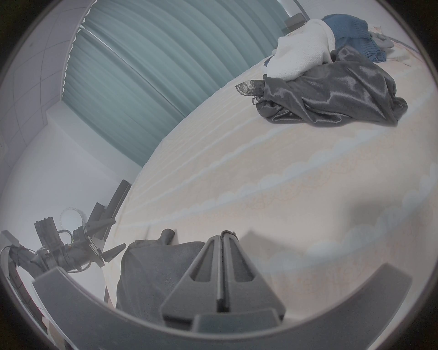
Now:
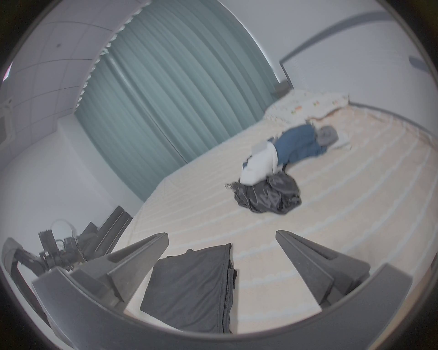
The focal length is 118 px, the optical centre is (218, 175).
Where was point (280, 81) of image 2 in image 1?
[291, 16]
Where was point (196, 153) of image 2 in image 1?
[196, 105]
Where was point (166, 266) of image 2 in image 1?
[136, 258]
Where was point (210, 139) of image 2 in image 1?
[212, 87]
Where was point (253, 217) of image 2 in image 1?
[323, 136]
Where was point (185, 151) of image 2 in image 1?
[184, 106]
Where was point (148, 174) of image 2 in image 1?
[148, 140]
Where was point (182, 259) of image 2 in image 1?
[154, 248]
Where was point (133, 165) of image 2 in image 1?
[130, 134]
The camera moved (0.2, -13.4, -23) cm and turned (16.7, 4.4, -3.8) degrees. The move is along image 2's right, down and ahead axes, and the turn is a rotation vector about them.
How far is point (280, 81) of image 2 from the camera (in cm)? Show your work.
Match in image 1: (291, 16)
Lens distortion: too large to triangulate
Depth ≈ 108.2 cm
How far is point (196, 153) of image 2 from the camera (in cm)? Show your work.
Match in image 1: (196, 105)
Lens distortion: too large to triangulate
Depth ≈ 175.4 cm
